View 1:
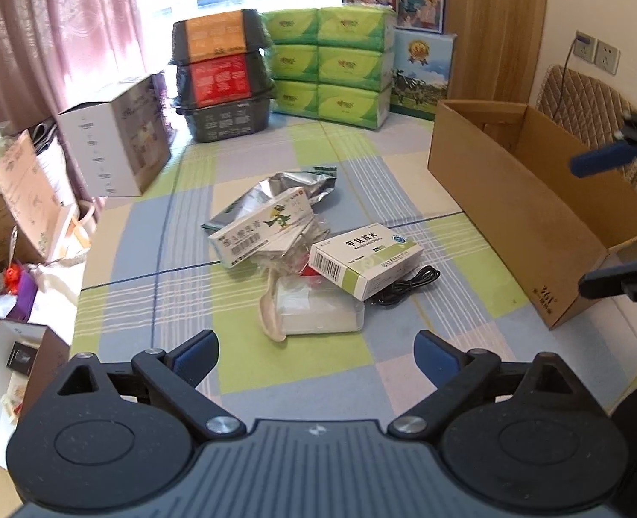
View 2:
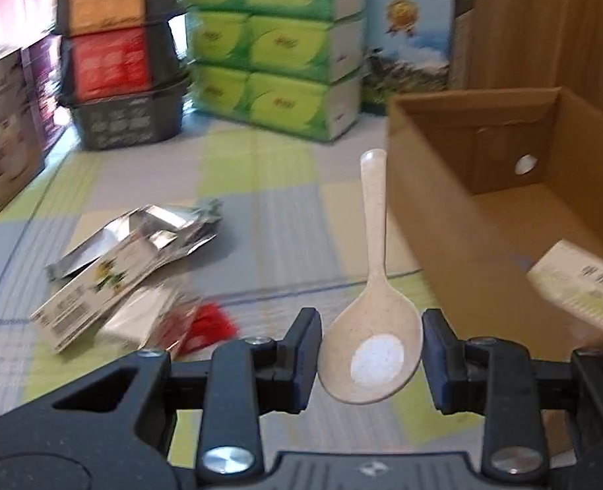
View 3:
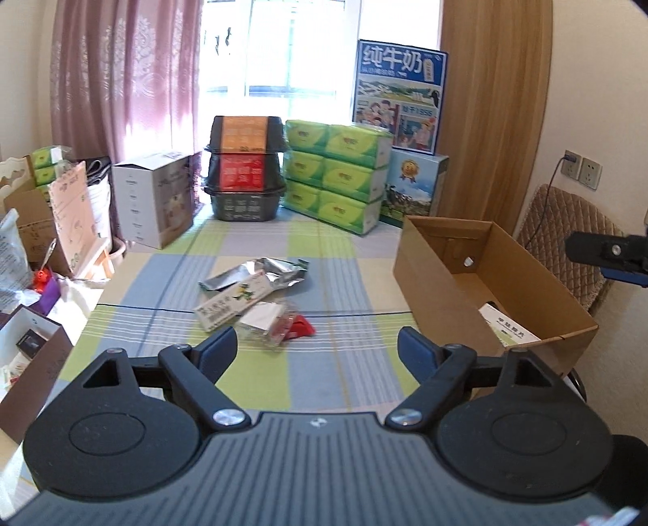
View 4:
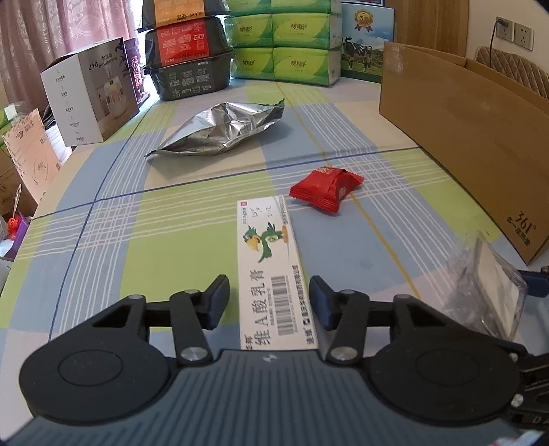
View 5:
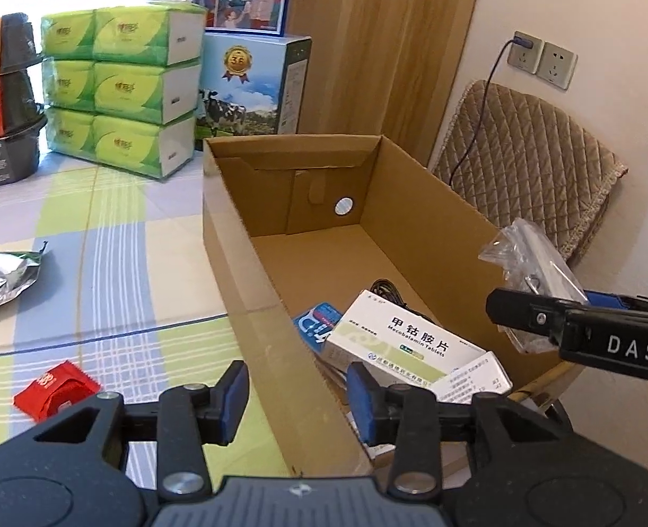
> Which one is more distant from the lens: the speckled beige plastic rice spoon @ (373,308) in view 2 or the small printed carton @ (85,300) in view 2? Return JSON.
{"answer": "small printed carton"}
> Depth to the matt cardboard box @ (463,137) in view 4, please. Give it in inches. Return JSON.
{"answer_in": 8.3}
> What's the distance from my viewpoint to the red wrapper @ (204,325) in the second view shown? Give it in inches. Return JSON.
{"answer_in": 15.5}
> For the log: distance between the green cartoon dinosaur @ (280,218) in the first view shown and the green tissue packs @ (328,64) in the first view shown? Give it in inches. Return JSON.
{"answer_in": 14.8}
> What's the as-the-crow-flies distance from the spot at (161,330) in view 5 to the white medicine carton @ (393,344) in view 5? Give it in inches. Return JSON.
{"answer_in": 8.1}
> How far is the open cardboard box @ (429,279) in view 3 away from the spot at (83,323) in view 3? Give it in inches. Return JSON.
{"answer_in": 36.9}
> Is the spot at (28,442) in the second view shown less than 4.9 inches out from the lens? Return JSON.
{"answer": true}
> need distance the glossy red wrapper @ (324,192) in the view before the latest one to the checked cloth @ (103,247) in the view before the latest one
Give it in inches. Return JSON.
{"answer_in": 8.3}
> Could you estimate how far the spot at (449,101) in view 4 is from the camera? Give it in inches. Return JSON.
{"answer_in": 8.4}
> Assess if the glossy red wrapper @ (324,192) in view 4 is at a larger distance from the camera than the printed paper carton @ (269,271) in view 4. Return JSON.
{"answer": true}
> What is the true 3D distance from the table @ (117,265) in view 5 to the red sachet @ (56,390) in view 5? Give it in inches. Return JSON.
{"answer_in": 6.9}
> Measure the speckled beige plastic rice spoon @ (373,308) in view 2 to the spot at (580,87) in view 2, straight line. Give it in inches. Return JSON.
{"answer_in": 39.2}
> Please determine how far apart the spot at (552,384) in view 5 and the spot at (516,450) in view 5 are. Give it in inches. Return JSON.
{"answer_in": 7.1}
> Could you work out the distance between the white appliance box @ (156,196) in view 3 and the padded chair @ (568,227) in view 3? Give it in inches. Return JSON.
{"answer_in": 44.4}
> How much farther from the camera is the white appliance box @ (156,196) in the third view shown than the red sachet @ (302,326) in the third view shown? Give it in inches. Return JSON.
{"answer_in": 3.9}
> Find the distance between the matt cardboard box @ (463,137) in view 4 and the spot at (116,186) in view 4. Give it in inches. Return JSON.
{"answer_in": 16.3}
